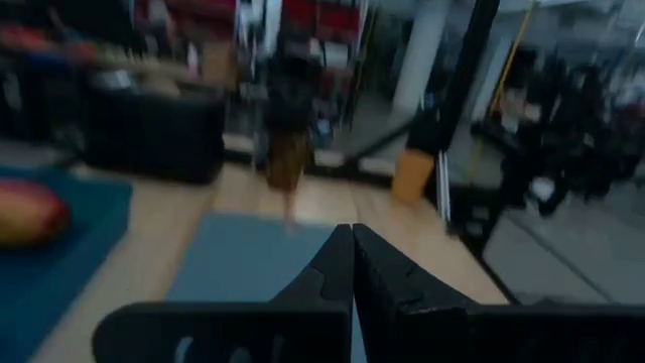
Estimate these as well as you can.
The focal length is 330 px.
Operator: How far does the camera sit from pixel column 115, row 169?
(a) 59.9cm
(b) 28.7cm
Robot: a
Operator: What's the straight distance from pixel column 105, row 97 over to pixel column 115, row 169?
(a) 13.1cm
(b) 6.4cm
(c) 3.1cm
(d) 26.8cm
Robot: a
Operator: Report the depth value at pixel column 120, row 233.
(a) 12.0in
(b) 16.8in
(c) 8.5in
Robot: b
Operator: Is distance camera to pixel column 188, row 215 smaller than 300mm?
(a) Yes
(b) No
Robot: b
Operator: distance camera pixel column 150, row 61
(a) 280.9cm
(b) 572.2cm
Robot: a
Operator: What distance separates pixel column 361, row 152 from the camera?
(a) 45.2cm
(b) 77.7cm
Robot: b
